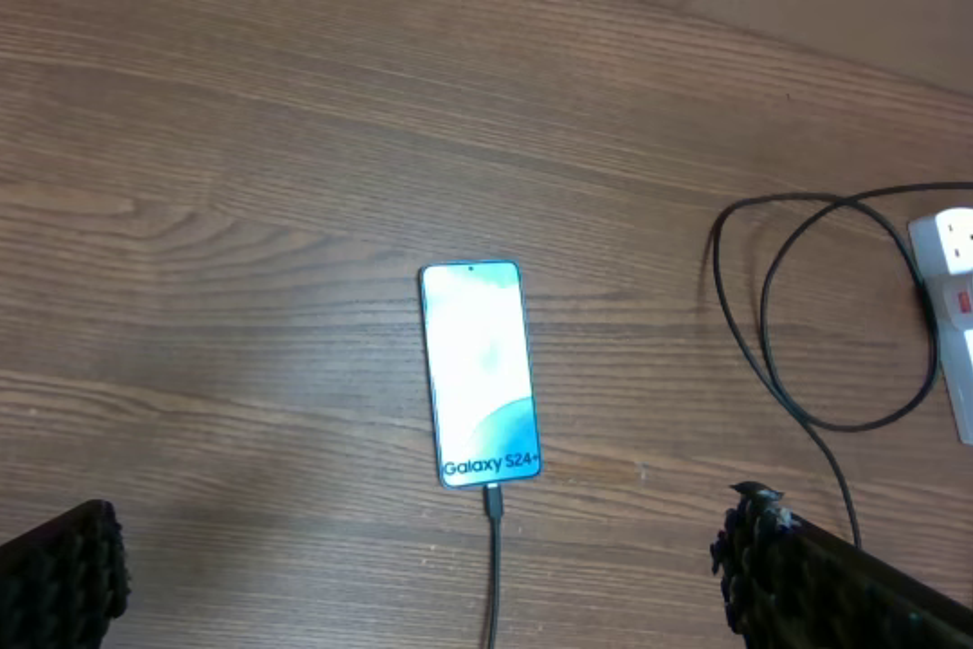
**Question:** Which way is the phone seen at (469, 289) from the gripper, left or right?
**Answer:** That's right.

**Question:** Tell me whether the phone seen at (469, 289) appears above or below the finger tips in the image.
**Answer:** In the image, the phone seen at (469, 289) is above the finger tips.

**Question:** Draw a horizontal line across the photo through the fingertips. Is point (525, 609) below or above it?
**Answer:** In the photo, point (525, 609) is below the fingertips.

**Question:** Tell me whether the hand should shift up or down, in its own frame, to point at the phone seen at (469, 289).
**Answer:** Move the gripper down.

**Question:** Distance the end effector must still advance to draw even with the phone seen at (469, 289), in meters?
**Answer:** Roughly 0.319 meters.

